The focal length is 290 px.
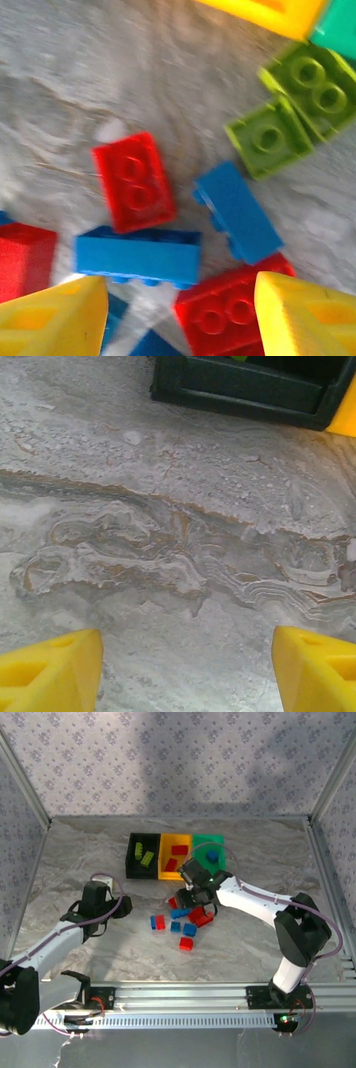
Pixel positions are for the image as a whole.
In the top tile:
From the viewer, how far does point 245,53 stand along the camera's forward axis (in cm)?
16.5

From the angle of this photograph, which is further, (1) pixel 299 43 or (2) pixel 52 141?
(2) pixel 52 141

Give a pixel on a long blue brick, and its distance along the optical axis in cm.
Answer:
(136,256), 14.3 cm

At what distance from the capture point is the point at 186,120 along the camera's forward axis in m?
0.170

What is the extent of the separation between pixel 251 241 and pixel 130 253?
2.32 inches

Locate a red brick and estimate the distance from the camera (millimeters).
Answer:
(230,315), 146 millimeters

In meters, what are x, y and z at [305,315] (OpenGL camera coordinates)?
(0.028, -0.031, -0.064)

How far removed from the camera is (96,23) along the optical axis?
177mm

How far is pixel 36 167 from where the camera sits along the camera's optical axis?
0.606ft

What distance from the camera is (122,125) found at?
17.6cm

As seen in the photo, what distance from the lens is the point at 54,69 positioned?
0.182 meters

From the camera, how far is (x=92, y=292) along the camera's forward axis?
0.080 m

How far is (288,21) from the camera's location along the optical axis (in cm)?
12.9

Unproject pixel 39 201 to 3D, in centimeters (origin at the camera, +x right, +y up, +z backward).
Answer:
(-8.9, -1.5, -18.5)

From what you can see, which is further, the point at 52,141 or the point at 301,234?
the point at 52,141

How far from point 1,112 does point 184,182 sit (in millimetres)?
129

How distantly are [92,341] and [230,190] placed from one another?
0.084 m

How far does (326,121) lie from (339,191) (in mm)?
43
